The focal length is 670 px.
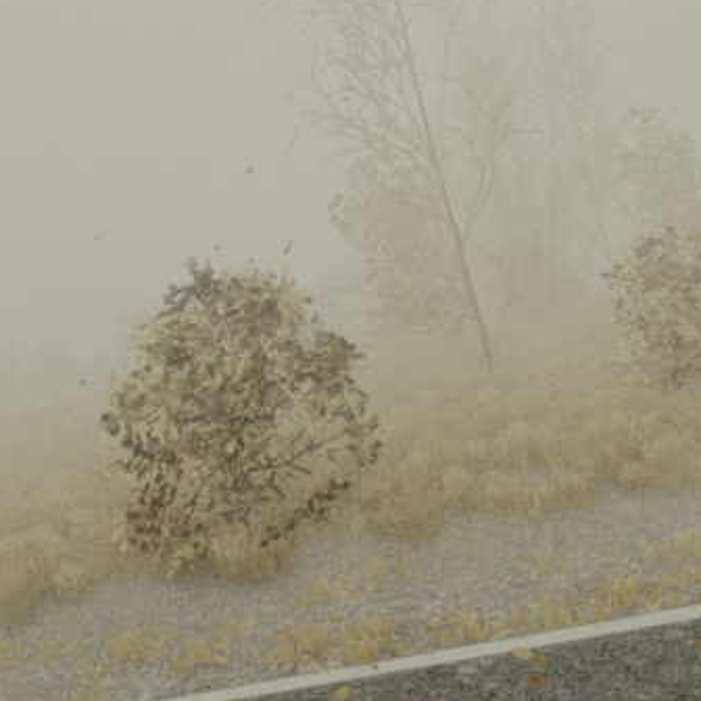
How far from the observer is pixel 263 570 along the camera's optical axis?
6.99 metres

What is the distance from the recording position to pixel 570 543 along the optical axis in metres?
6.31

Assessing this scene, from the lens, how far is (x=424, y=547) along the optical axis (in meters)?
6.84

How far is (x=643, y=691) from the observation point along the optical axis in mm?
4085

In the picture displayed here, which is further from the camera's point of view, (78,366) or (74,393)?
(78,366)

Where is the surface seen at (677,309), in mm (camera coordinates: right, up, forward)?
(4335, 589, 9391)

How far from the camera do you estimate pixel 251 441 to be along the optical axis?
6.69 meters

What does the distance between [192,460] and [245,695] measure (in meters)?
2.99

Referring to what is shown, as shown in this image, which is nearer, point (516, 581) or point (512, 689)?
point (512, 689)

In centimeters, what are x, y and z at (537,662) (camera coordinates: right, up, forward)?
(114, -194, 453)

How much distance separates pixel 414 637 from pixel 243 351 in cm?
348

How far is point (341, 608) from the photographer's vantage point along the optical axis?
19.8ft

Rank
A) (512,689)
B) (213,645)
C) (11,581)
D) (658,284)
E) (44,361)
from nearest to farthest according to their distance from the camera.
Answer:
(512,689)
(213,645)
(11,581)
(658,284)
(44,361)

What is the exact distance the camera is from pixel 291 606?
6.27 m

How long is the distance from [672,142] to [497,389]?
8.97 meters

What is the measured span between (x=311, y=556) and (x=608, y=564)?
9.44 ft

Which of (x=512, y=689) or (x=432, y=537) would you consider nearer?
(x=512, y=689)

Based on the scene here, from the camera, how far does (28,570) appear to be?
7.60 m

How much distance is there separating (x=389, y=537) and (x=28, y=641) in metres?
3.75

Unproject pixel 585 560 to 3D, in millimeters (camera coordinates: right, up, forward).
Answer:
(1928, -1728, 5986)

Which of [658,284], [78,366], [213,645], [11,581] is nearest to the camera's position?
[213,645]

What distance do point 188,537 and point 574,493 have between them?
13.1 feet

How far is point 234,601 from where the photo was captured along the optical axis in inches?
259
